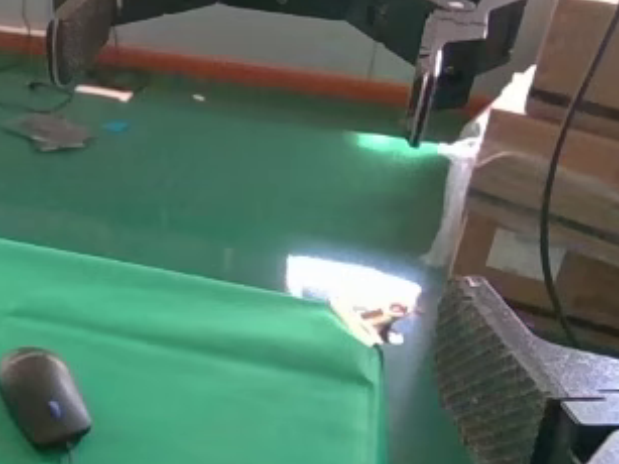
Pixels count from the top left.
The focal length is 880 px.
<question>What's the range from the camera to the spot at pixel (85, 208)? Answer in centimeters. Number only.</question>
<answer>227.3</answer>
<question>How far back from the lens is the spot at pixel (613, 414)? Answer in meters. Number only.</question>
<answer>0.126</answer>
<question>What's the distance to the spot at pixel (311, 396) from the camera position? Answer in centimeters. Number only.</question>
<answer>75.9</answer>
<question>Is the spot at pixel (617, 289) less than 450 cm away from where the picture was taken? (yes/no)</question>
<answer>Yes</answer>
